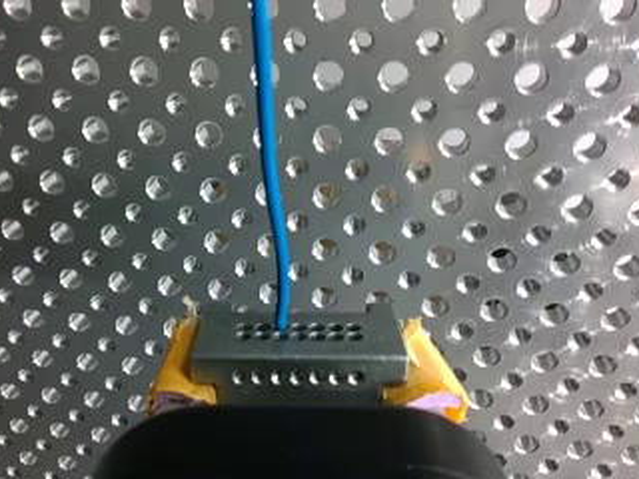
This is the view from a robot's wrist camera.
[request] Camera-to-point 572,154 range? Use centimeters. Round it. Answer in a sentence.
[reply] In camera coordinates, point 572,154 has a depth of 19cm.
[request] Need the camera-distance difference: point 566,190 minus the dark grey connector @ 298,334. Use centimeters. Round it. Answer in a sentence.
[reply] From the viewpoint, point 566,190 is farther than the dark grey connector @ 298,334 by approximately 7cm.
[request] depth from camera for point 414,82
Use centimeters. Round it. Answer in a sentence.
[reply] Looking through the camera, point 414,82 is about 19cm away.
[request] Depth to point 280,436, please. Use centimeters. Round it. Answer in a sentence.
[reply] In camera coordinates, point 280,436 has a depth of 8cm.
